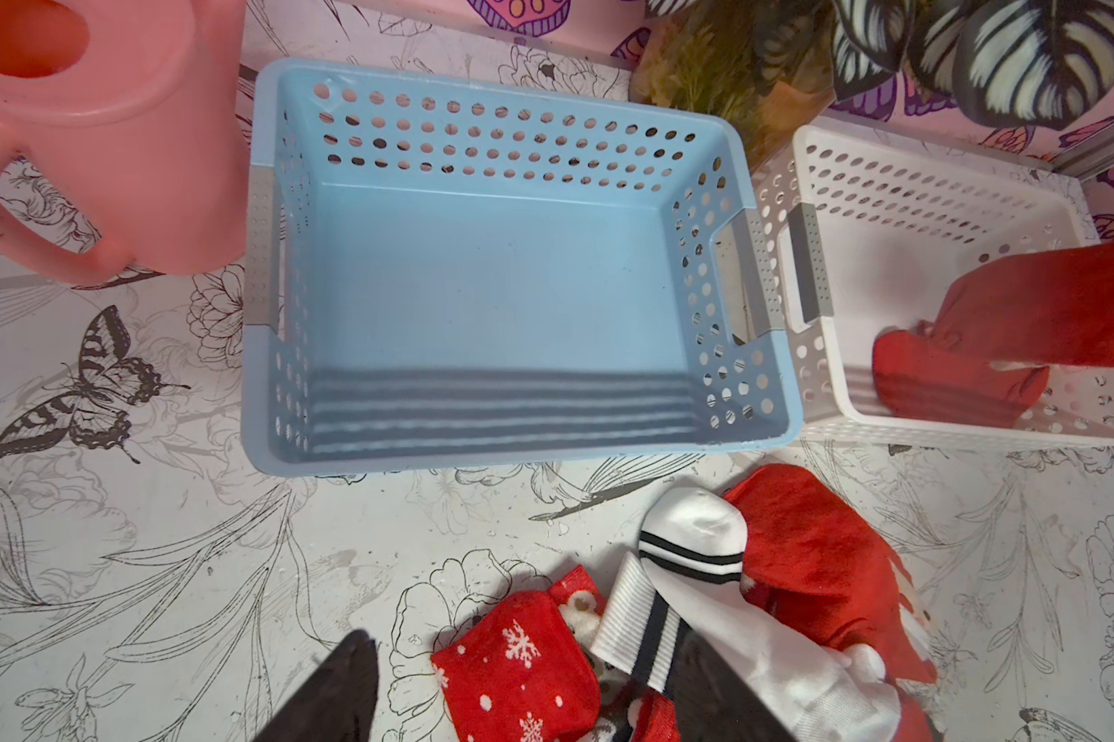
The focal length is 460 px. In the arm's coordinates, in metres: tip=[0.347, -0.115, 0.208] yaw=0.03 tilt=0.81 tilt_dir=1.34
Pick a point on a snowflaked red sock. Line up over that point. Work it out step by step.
Snowflaked red sock: pixel (520, 677)
Spot straight below the gripper: (444, 589)
Error right in the image ≈ 0.042 m
Error up in the image ≈ -0.041 m
Image right, in the arm's axes = (cos(yaw), sin(yaw)) = (cos(0.03), sin(0.03)) = (1.000, 0.030)
Image up, in the arm's axes = (-sin(yaw), cos(yaw)) = (-0.030, 1.000)
Move = error right × image right + error up × image up = 0.042 × (1.000, 0.030) + (-0.041) × (-0.030, 1.000) = (0.043, -0.040) m
Target = tip + move = (0.347, -0.115) + (0.043, -0.040) = (0.390, -0.155) m
Distance to move = √(0.043² + (-0.040)²) = 0.059 m
Already lined up (within 0.02 m)? 0.059 ≥ 0.02, so no
